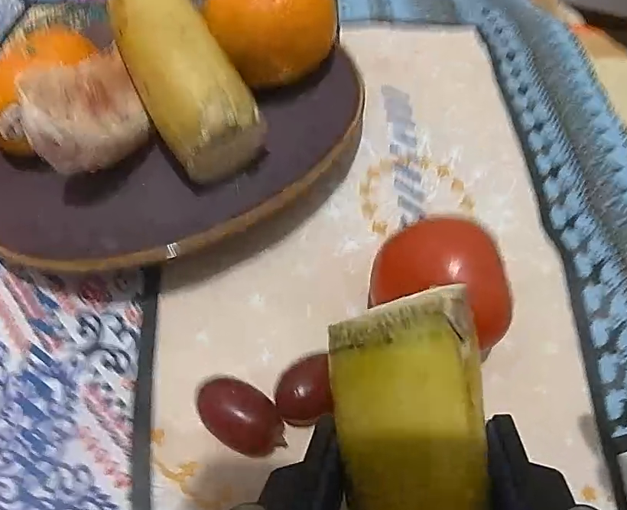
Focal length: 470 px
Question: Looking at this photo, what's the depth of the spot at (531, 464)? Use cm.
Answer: Roughly 8.3 cm from the viewpoint.

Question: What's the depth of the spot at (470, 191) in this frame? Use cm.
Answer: Roughly 20.2 cm from the viewpoint.

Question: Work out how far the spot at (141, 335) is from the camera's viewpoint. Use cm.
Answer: 15.6 cm.

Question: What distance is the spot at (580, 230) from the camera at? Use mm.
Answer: It's 195 mm away.

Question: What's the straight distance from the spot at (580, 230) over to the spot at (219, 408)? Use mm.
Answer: Somewhere around 175 mm.

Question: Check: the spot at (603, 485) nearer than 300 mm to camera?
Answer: yes

